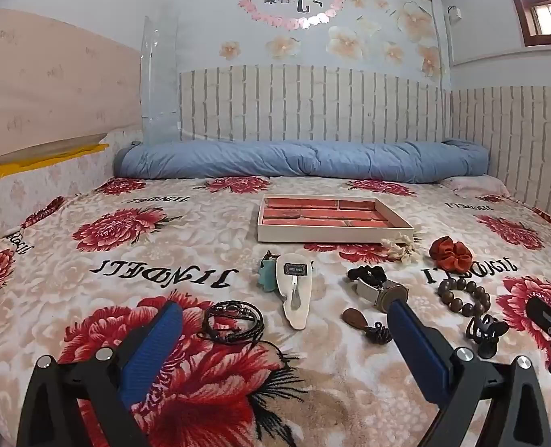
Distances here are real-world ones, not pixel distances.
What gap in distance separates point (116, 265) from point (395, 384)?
46.1 cm

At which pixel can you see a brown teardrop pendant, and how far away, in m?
[358,318], 0.269 m

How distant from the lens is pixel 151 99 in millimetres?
1313

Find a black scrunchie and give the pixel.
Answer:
[368, 275]

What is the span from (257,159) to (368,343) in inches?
37.38

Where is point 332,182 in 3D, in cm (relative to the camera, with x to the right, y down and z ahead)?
(23.3, -17.2, 100.1)

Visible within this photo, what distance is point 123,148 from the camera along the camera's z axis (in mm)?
1079

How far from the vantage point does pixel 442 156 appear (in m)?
1.01

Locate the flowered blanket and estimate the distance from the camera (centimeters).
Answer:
[344, 411], 15.5 centimeters

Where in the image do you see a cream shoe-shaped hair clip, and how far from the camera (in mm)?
(295, 288), 320 mm

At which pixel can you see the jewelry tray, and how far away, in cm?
[334, 234], 47.1 cm

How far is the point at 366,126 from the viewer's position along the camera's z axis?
1.40 metres

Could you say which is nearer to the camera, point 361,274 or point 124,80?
point 361,274

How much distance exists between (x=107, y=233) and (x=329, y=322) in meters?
0.53

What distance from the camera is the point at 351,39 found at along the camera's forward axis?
1188mm

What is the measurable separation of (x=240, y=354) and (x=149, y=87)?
1.65m

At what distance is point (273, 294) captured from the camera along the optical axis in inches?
12.97

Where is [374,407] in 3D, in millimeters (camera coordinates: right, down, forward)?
(82, 153, 153)

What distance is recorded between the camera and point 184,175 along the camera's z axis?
107.1cm

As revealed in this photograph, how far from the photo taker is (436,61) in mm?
1181

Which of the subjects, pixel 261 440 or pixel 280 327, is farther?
pixel 280 327

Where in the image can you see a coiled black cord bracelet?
[232,322]

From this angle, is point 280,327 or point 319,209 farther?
point 319,209
